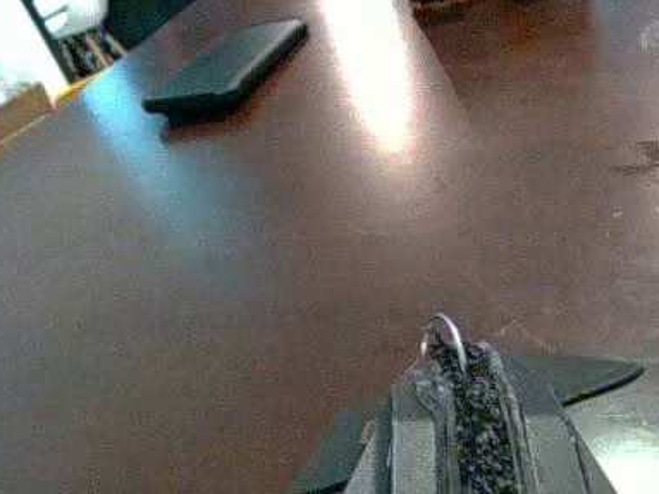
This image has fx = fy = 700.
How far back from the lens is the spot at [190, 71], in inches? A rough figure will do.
about 21 inches
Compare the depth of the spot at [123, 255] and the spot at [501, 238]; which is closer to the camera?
the spot at [501, 238]
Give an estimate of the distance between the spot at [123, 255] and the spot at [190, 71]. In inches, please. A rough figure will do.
about 9 inches
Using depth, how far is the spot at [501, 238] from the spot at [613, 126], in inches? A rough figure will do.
about 3 inches
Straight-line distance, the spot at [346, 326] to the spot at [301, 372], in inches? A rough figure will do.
about 1 inch
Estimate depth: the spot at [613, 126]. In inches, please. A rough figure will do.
about 11 inches
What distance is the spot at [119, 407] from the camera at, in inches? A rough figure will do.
about 9 inches
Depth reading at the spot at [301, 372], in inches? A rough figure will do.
about 9 inches
